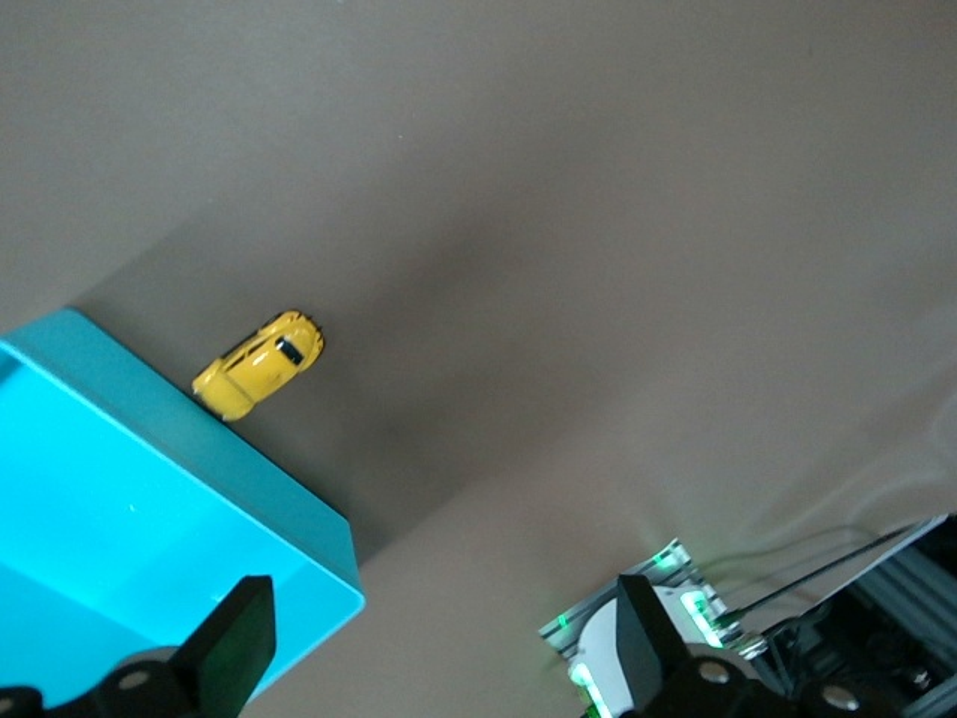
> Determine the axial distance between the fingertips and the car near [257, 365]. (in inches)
11.0 inches
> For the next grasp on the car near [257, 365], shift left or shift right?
left
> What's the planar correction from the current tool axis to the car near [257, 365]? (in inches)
6.4 inches to the left, then 1.5 inches up
